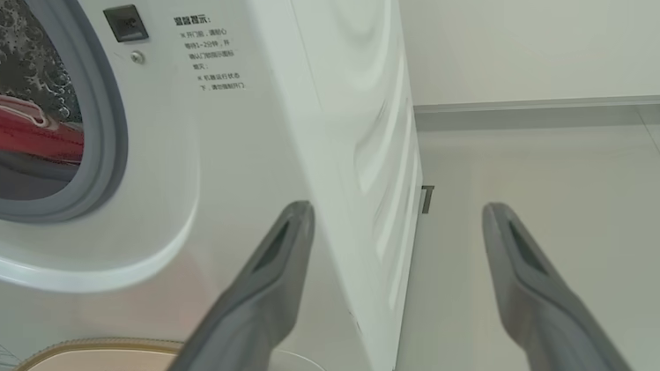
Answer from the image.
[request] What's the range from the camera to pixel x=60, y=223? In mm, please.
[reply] 436 mm
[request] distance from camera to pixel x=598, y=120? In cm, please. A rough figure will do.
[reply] 90 cm
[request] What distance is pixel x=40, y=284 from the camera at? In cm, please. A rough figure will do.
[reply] 48 cm
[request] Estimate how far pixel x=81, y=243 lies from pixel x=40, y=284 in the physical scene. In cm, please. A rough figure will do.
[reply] 9 cm
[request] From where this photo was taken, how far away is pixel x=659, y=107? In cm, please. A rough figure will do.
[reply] 89 cm
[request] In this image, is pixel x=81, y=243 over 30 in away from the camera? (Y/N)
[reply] N
